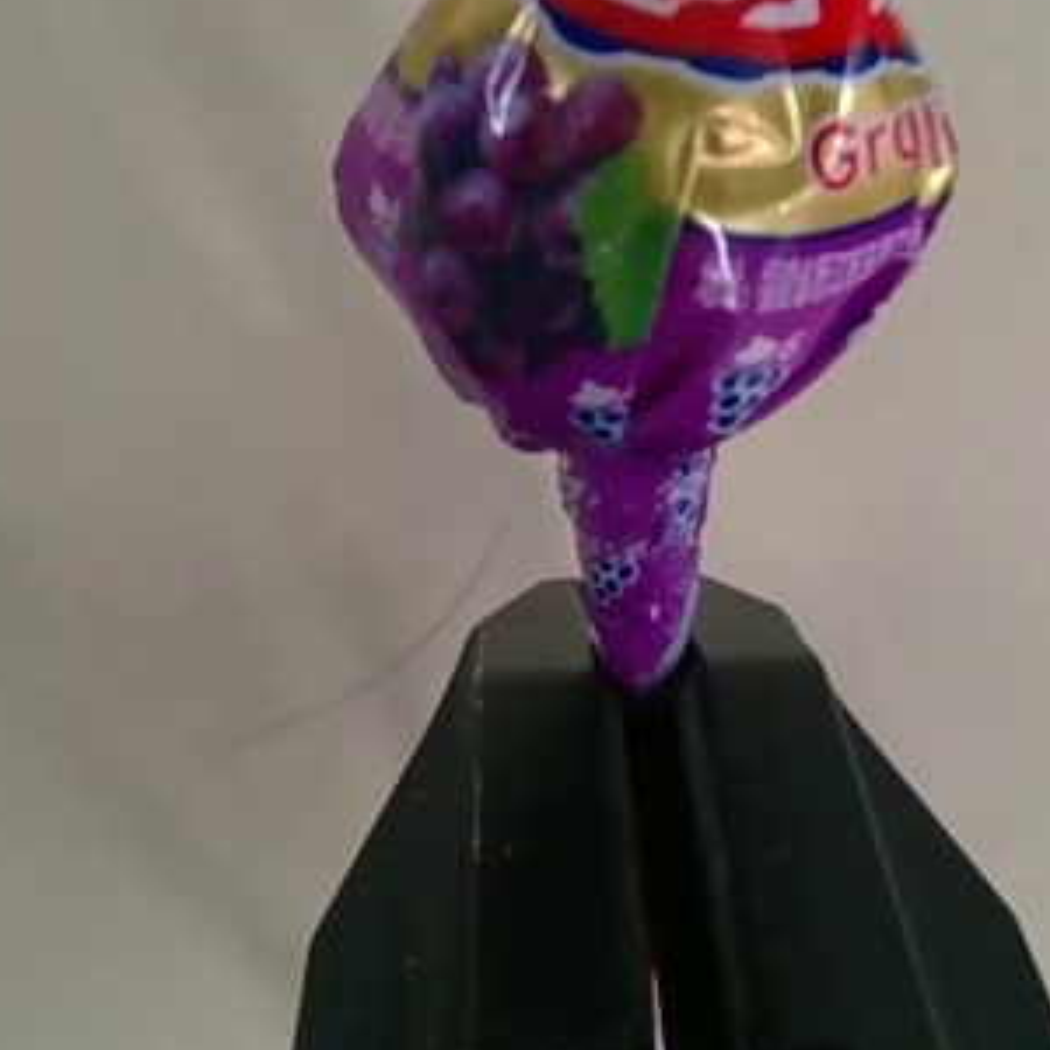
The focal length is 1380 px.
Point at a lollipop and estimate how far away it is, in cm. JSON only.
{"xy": [649, 155], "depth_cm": 6.3}
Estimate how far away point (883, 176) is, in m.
0.066
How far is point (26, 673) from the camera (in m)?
0.115
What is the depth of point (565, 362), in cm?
6.6
